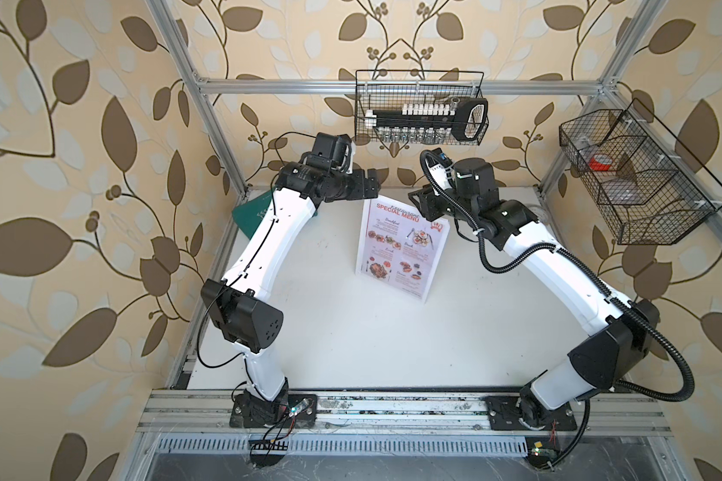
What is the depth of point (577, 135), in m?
0.880
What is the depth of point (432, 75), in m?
0.922
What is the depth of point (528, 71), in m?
0.912
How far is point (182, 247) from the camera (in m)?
0.913
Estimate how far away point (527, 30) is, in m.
0.828
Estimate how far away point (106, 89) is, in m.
0.652
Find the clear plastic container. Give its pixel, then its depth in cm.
(618, 192), 73.9 cm
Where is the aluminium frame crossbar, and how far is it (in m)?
(200, 86), 0.930 m
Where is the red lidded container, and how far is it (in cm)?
(599, 162), 82.2 cm
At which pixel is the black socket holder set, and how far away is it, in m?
(464, 119), 0.858 m
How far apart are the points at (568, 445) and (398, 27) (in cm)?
107.9
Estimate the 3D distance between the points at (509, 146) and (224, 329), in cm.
103.6
